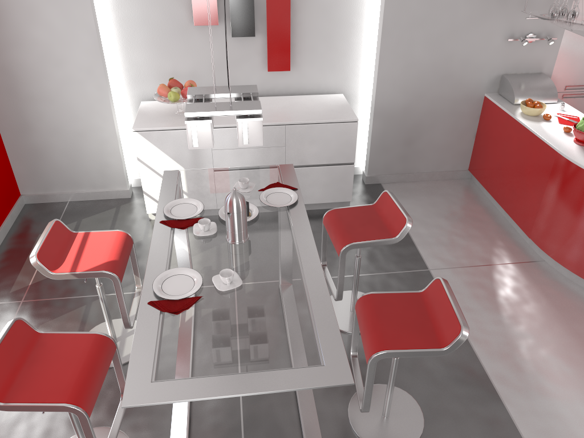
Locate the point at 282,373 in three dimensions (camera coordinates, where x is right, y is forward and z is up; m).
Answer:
(-0.03, 1.81, -0.55)

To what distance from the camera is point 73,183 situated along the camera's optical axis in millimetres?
4634

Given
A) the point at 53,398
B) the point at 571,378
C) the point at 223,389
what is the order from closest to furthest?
1. the point at 223,389
2. the point at 53,398
3. the point at 571,378

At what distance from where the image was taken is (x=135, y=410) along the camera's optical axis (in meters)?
2.84

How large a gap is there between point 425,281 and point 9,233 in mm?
3437

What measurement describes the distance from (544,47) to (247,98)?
138 inches

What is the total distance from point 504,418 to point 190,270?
1.93m

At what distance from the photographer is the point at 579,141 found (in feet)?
12.3

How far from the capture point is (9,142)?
4.35 meters

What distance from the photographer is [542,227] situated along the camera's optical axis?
12.9 feet

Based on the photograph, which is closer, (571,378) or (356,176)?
(571,378)

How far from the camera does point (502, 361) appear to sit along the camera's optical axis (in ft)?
10.3

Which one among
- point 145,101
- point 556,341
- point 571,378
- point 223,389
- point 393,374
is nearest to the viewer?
point 223,389

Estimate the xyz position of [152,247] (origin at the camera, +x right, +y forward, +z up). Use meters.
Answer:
(-0.67, 2.44, -0.14)

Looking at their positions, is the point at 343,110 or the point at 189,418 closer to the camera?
the point at 189,418

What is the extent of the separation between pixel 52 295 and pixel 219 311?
2.10 metres

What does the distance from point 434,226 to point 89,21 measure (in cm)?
326

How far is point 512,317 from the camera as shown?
3.47 m

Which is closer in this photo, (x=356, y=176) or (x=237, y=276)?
(x=237, y=276)

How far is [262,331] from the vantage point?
1.99 meters

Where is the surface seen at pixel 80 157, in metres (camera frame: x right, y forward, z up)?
(-1.88, 4.50, 0.55)

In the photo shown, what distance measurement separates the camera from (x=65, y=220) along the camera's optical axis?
14.6ft

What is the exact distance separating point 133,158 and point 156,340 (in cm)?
320
